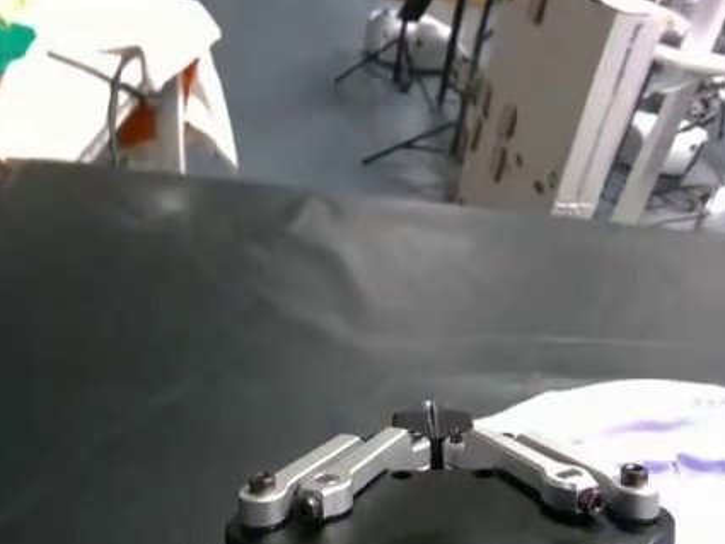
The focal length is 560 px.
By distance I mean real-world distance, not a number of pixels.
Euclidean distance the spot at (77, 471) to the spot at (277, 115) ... 8 feet
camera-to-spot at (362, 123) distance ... 9 feet
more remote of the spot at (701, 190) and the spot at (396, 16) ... the spot at (396, 16)
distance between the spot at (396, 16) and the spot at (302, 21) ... 3 feet
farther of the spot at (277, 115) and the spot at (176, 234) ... the spot at (277, 115)
